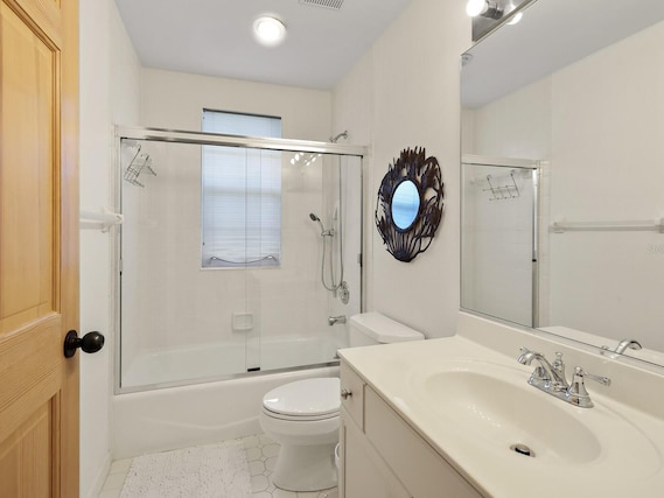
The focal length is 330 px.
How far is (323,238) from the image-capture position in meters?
2.63

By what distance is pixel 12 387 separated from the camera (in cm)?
54

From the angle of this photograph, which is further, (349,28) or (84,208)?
(349,28)

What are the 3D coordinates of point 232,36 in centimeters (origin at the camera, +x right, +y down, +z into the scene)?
(-65, -139, 211)

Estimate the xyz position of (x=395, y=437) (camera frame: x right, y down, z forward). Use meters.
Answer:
(0.16, 0.47, 0.83)

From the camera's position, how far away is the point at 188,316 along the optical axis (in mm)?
2362

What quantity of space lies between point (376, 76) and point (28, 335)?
86.6 inches

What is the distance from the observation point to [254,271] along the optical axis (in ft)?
7.99

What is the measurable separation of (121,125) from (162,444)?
1.85 m

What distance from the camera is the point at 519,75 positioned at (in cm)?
119

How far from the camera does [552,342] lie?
1022 millimetres

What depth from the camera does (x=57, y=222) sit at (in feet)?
2.28

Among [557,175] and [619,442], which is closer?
[619,442]

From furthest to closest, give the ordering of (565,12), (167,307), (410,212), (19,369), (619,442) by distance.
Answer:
1. (167,307)
2. (410,212)
3. (565,12)
4. (619,442)
5. (19,369)

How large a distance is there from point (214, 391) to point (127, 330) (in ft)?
2.15

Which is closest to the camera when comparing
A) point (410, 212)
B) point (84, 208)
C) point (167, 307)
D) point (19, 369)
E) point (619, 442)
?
point (19, 369)

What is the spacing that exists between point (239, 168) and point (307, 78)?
3.29 feet

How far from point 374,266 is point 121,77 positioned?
1.96 meters

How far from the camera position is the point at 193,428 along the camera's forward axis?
184cm

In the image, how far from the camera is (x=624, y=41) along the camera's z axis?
88 centimetres

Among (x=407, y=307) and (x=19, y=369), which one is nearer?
(x=19, y=369)

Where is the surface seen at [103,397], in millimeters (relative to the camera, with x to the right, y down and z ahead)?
(-1162, 751, 1604)

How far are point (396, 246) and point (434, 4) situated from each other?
3.95 ft
